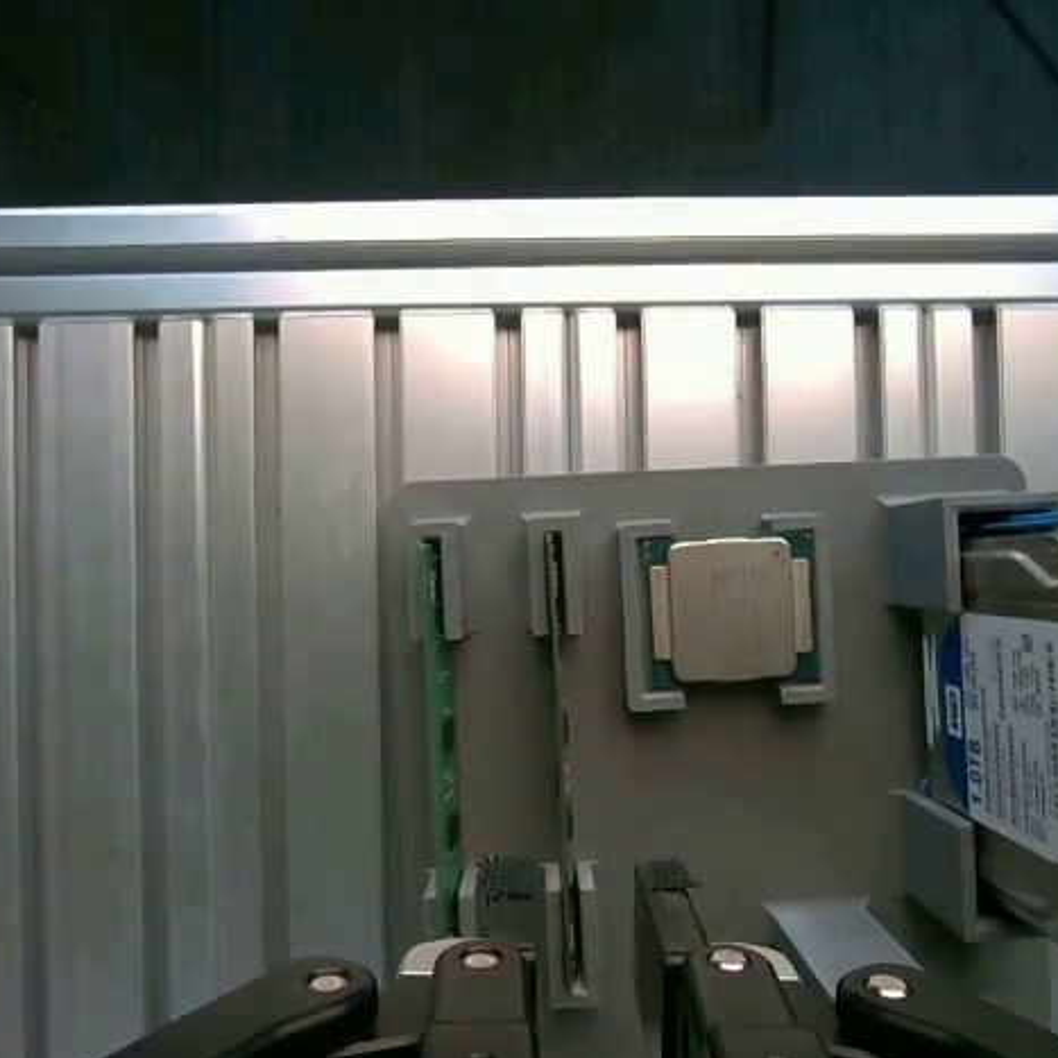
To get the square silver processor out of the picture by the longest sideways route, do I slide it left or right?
left

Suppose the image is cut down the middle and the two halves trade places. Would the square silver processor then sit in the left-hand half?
yes

